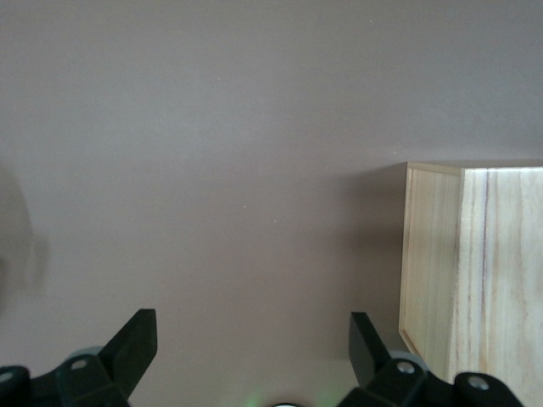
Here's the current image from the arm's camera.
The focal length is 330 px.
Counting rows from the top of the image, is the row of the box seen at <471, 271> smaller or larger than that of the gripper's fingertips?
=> The row number is smaller for the box seen at <471, 271>.
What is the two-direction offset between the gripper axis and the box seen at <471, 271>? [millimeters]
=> Shift 265 millimeters to the right and 44 millimeters down.
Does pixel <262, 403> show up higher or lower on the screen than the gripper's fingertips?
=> In the photo, pixel <262, 403> appears lower than the gripper's fingertips.
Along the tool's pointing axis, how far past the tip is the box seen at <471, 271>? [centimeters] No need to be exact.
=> 26 centimeters.
